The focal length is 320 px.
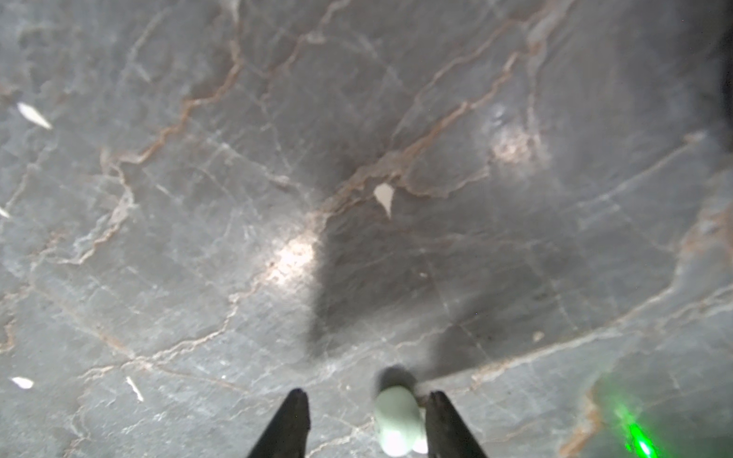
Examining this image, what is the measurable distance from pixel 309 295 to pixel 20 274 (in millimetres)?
87

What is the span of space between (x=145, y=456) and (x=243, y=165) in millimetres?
154

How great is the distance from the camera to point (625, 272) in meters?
0.08

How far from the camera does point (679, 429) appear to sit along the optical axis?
10.7 cm

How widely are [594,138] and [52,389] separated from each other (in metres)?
0.20

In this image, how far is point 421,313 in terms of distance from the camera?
9.0 centimetres

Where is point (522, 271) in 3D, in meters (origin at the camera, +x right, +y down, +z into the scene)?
(0.040, 0.010, 0.081)

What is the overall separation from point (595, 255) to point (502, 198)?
2.9 centimetres

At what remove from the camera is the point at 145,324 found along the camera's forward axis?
102 mm

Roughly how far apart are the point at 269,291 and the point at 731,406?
0.15 meters

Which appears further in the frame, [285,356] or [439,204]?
[285,356]

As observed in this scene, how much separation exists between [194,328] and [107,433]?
0.09 metres

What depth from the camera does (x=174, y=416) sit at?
128 millimetres

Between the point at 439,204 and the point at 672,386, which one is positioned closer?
the point at 439,204

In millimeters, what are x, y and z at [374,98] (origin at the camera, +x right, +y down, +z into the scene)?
(2, -25, 63)

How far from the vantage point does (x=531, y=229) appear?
0.07 metres

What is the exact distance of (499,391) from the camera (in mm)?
105

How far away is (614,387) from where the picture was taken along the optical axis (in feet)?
0.33

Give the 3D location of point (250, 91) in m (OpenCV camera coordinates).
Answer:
(-0.024, -0.026, 0.064)

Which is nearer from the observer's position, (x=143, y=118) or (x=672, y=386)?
(x=143, y=118)

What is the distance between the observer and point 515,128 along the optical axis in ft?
0.21
